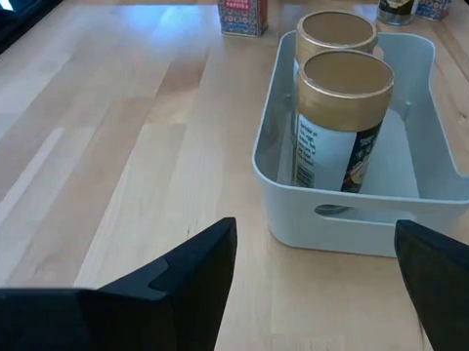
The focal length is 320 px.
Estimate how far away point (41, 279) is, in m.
0.227
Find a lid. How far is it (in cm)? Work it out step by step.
Location: (345, 77)
Opposite edges: (299, 90), (392, 90)
Span in the image = 392 - 299 = 93 px
True span ≈ 5.4 cm
Depth = focal length × true span / span in the image = 320 × 5.4 / 93 = 18.6 cm
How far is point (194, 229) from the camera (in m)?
0.254
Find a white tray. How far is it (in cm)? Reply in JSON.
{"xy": [416, 189], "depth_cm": 27.4}
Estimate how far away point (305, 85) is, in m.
0.186
